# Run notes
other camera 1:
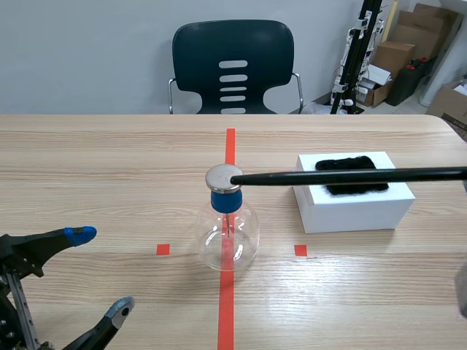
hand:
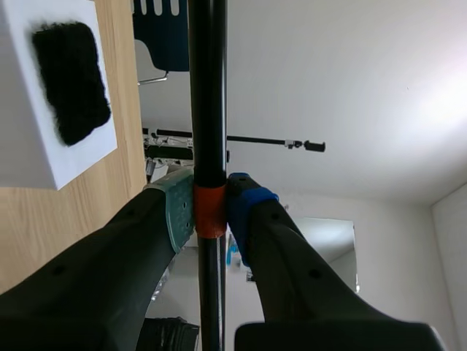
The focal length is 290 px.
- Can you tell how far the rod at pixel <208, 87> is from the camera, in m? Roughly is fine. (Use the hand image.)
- 0.1 m.
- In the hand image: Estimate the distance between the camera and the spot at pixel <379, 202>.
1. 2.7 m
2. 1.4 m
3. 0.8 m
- 1
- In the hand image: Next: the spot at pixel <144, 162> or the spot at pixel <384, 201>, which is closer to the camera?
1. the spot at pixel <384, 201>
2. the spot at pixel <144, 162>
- 2
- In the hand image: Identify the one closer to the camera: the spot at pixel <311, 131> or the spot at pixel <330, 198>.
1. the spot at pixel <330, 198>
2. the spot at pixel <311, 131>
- 2
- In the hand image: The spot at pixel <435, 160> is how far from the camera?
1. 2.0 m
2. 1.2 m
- 1
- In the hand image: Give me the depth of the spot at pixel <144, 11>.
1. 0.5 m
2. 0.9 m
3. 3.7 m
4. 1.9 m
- 2
